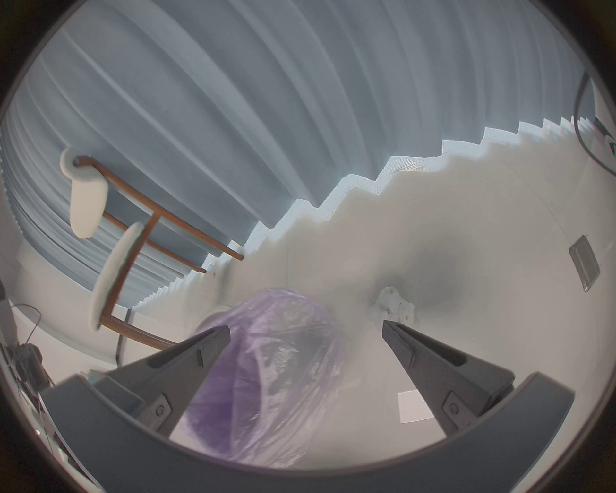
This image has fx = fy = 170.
How far is the spot at [355, 364] from me, looking through this camera? A rough figure will do. Spell it out.
Three hundred two millimetres.
Could you estimate how far the spot at [329, 248] is from the camera? A rough figure will do. Spell it out.
Five hundred three millimetres.
Work out whether the spot at [406, 169] or the spot at [218, 262] is the more distant one.
The spot at [218, 262].
If I'm looking through this camera, how far away is the spot at [162, 167]? A rough figure will do. Spell it out.
Four hundred five millimetres.
what is distance between the spot at [355, 364] and the spot at [329, 248]
A rough figure will do. Spell it out.
Three hundred twenty-one millimetres.
Report the point-to-point distance between the spot at [162, 167] and the spot at [255, 180]. A rough figure will do. Spell it out.
Three hundred twenty-five millimetres.
